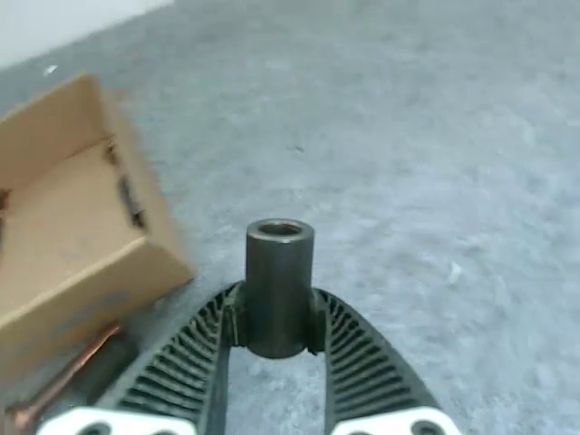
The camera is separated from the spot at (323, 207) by 24.1 cm.
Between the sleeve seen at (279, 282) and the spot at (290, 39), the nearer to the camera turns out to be the sleeve seen at (279, 282).
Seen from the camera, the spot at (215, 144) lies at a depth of 28.5 cm.
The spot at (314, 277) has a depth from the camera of 22.2 cm.
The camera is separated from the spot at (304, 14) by 32.3 cm.
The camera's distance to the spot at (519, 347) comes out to 18.5 cm.
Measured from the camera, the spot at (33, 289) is 26.5 cm away.
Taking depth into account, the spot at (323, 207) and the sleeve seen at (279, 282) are 13.7 cm apart.
